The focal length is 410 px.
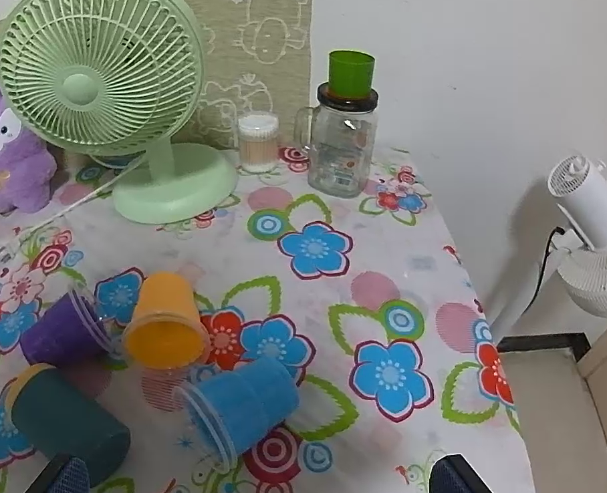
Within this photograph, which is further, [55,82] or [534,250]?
[534,250]

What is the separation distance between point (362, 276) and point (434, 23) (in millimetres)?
400

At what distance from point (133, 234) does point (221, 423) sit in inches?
12.36

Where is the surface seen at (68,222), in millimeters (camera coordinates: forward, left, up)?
(507, 321, 47)

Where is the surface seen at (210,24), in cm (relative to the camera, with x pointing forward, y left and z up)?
(50.1, 11.4, 31.4)

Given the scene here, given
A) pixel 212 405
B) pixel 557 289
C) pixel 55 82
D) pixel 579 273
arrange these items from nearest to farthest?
pixel 212 405 → pixel 55 82 → pixel 579 273 → pixel 557 289

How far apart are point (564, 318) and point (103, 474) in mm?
1371

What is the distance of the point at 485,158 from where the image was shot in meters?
0.697

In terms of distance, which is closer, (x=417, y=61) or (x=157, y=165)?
(x=157, y=165)

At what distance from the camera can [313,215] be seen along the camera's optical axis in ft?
1.715

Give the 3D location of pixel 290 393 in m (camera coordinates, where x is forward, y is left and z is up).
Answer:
(0.303, 0.009, -0.112)

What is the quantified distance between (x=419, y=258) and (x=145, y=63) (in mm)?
360

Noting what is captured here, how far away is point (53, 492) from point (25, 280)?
456 millimetres

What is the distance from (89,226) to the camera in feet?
1.642

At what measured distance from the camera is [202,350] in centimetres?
37.0

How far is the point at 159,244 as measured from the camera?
0.476 m

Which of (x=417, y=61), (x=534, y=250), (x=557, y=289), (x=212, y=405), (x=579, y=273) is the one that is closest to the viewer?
(x=212, y=405)

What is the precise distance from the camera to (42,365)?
29.6cm

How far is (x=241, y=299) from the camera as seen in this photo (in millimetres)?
421

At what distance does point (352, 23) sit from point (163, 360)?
1.644 ft

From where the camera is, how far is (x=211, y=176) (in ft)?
1.784

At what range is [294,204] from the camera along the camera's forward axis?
21.16 inches

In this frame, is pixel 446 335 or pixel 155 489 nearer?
pixel 155 489
